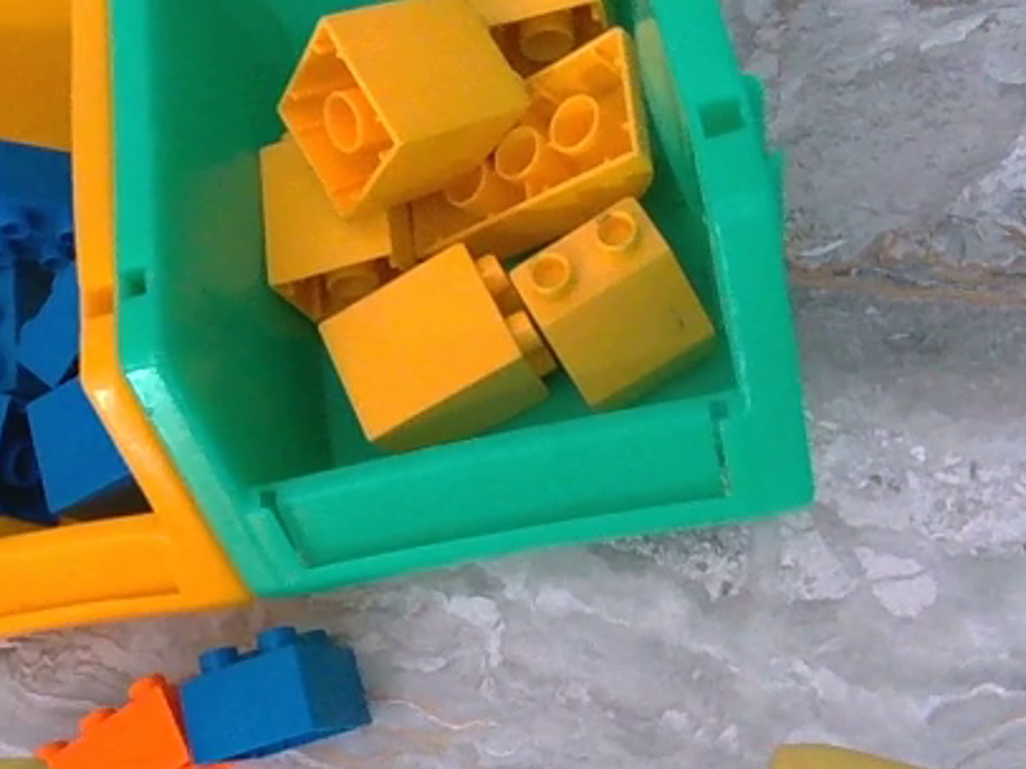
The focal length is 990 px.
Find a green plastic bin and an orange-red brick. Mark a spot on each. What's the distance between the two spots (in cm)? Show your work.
Green plastic bin: pixel (701, 327), depth ≈ 21.3 cm
Orange-red brick: pixel (125, 760), depth ≈ 22.5 cm
Offset in the image plane ≈ 16.1 cm
Depth offset = 22.5 - 21.3 = 1.2 cm
Straight-line distance = √(offset in the image plane² + depth offset²) = √(16.1² + 1.2²) = 16.1 cm
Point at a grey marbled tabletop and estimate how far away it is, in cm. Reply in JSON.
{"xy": [1004, 198], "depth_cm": 21.3}
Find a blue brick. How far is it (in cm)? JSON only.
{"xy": [266, 691], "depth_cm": 21.7}
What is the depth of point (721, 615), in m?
0.215
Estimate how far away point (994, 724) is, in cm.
19.2
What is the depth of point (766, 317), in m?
0.164
